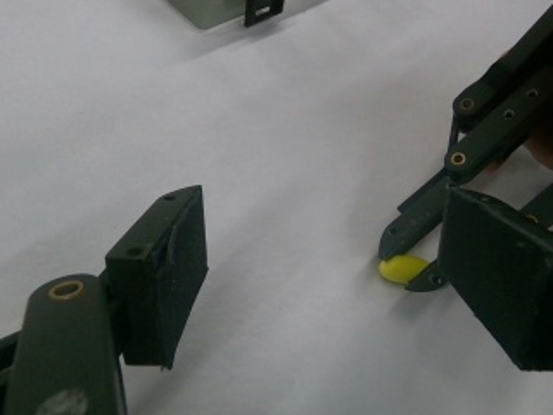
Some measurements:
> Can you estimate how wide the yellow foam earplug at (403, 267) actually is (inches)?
About 0.4 in across.
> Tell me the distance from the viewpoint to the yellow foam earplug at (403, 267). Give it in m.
0.153 m from the camera.
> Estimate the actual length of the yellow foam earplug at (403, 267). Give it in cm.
I'd guess 1.7 cm.
